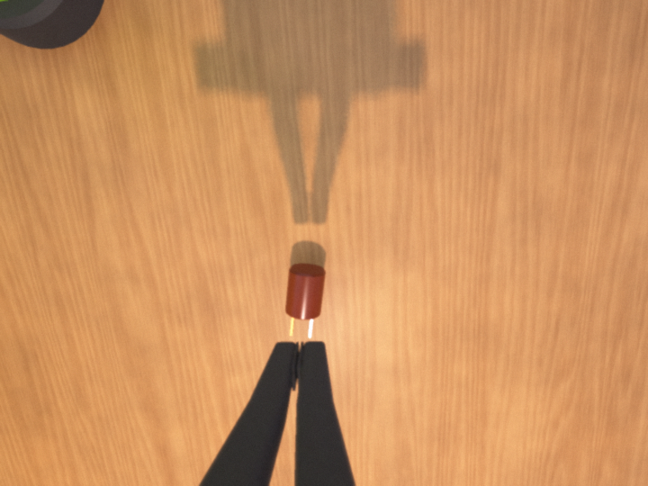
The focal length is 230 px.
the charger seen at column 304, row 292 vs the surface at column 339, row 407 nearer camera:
charger seen at column 304, row 292
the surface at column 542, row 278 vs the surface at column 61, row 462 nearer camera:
surface at column 542, row 278
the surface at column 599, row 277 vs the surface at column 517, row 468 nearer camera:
surface at column 599, row 277
